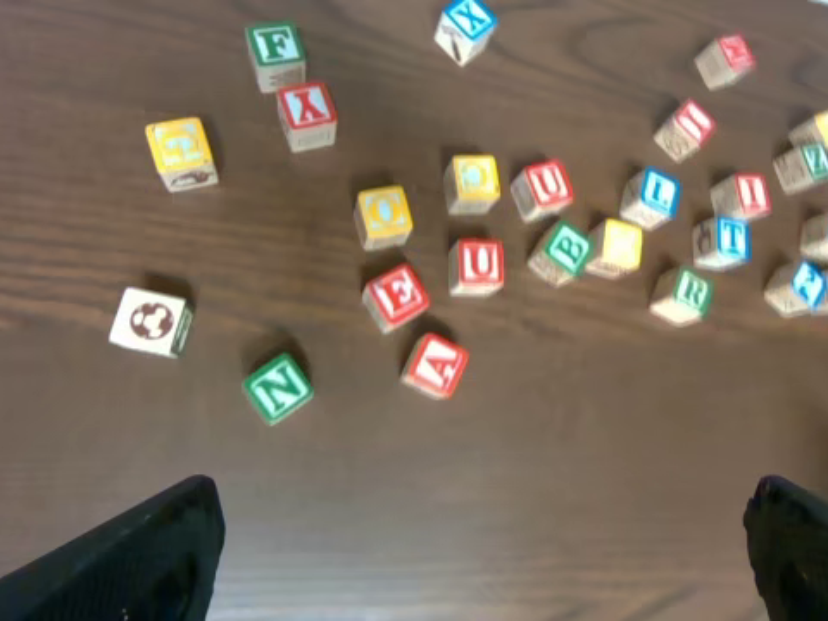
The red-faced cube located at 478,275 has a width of 35 mm.
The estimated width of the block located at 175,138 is 29 mm.
